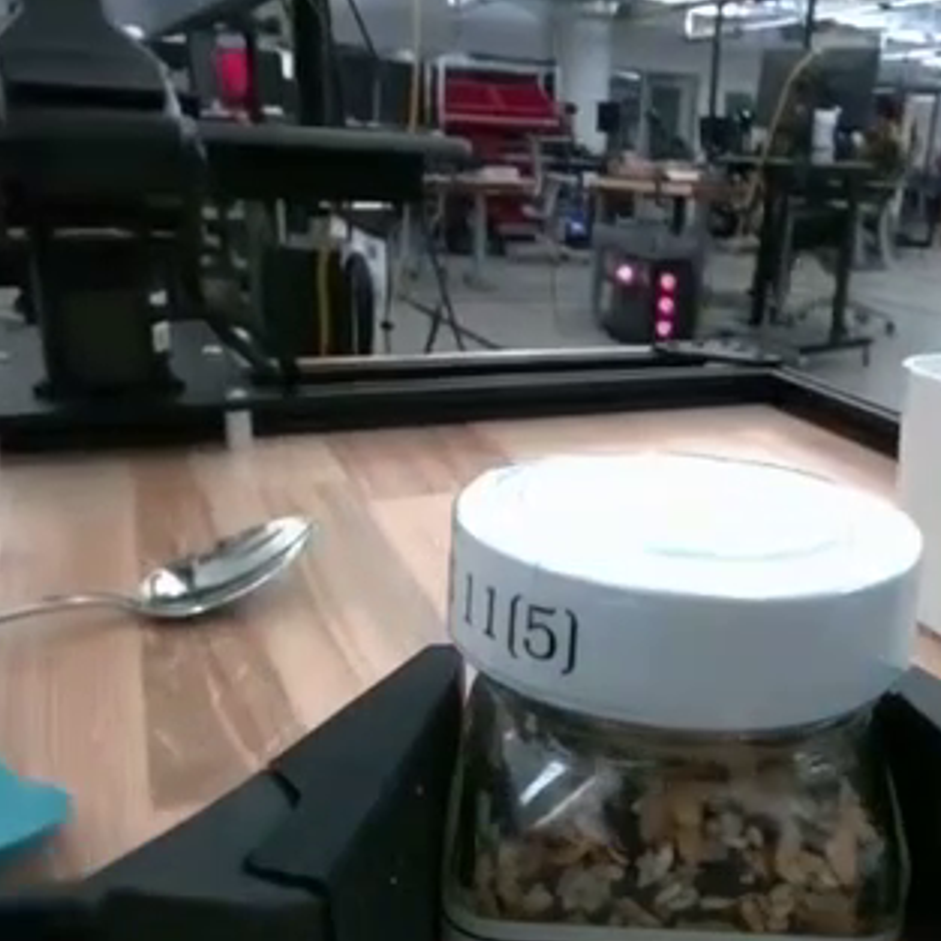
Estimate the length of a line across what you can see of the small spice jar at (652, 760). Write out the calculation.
True span ≈ 3.8 cm
Endpoints: (462, 757), (883, 764)
Span in pixels = √((883 - 462)² + (764 - 757)²) = 421 px
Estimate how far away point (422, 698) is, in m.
0.090
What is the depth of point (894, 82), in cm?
459.6
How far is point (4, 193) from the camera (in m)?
0.400
